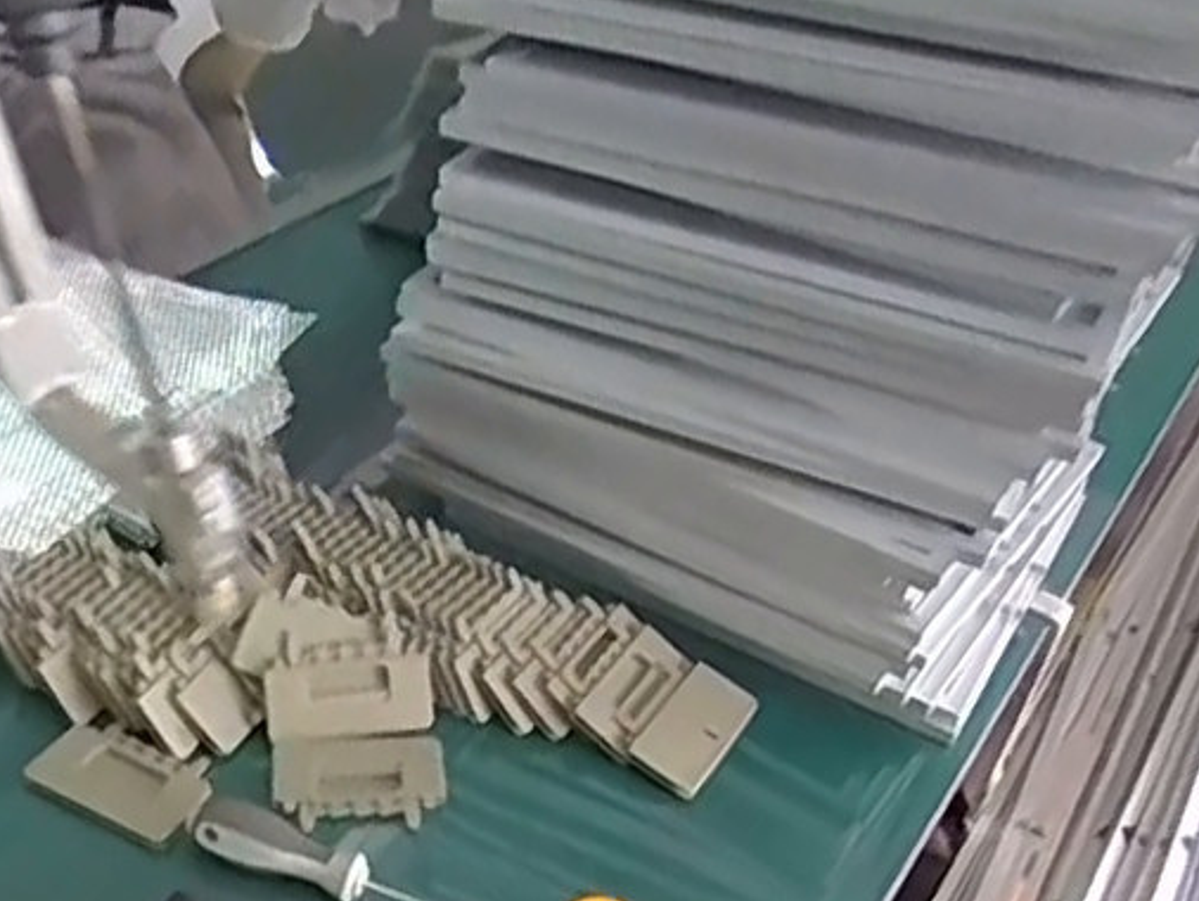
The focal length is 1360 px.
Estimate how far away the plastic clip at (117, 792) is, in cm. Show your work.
Opposite edges: (51, 742), (195, 817)
Physical size ~ 8.1 cm
Size in pixels = sqrt((195 - 51)**2 + (817 - 742)**2) = 162 px
Depth = focal length * physical size / size in pixels = 1360 * 8.1 / 162 = 68.0 cm
